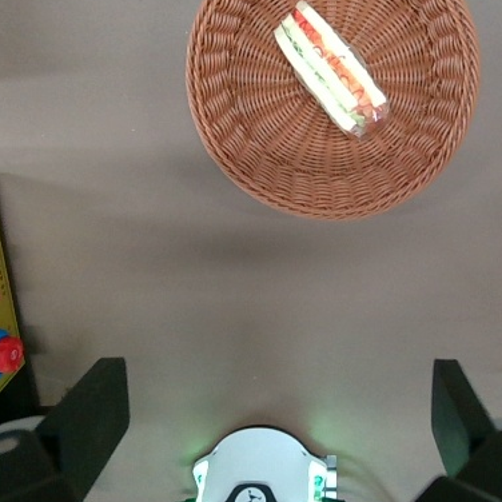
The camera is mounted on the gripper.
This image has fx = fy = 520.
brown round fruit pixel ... no brown round fruit visible
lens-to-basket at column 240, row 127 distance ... 57.2 centimeters
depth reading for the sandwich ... 47.3 centimeters
